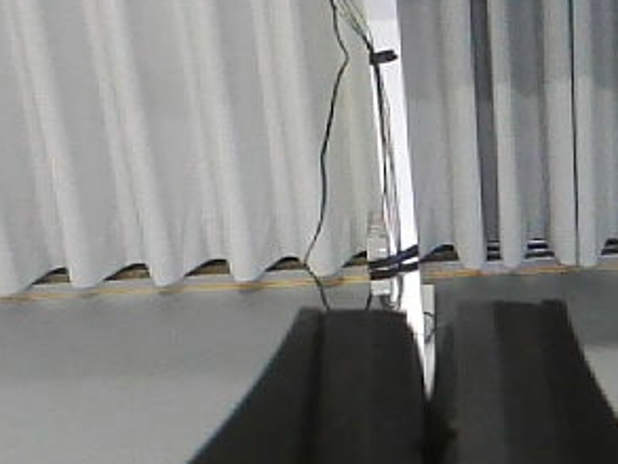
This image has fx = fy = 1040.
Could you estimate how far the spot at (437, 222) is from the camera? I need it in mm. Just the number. 2101
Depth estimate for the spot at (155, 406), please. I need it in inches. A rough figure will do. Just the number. 71
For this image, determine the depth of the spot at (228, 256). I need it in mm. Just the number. 2148
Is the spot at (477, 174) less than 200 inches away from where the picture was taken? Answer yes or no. Yes
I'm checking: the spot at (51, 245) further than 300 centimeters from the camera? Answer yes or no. No
